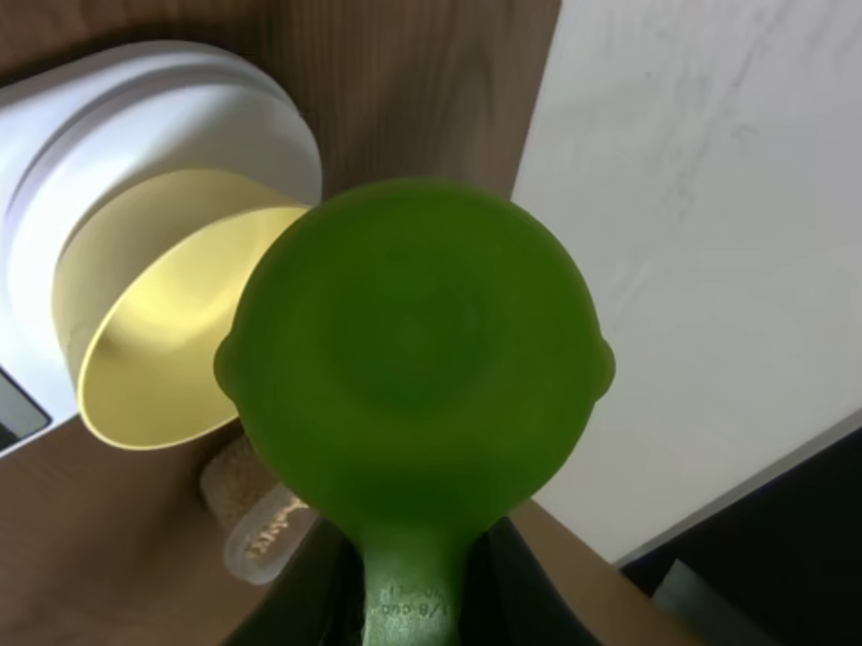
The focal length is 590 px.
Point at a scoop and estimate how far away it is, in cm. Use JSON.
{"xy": [417, 359], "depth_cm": 7.2}
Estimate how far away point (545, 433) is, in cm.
7.4
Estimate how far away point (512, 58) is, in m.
0.422
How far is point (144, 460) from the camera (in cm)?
39.1
